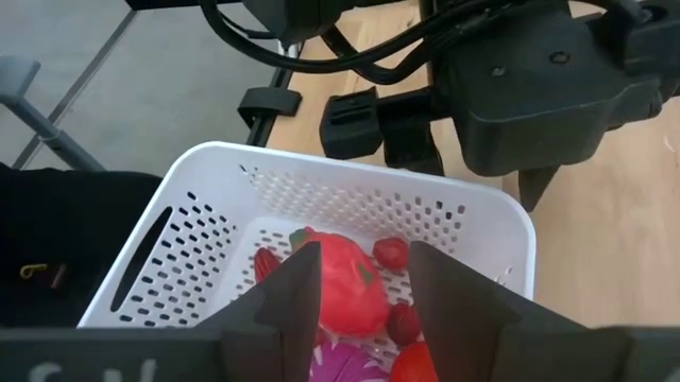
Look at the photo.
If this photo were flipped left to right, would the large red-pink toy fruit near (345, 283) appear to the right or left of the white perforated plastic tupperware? left
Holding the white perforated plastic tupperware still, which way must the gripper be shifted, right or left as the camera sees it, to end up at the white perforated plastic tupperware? left
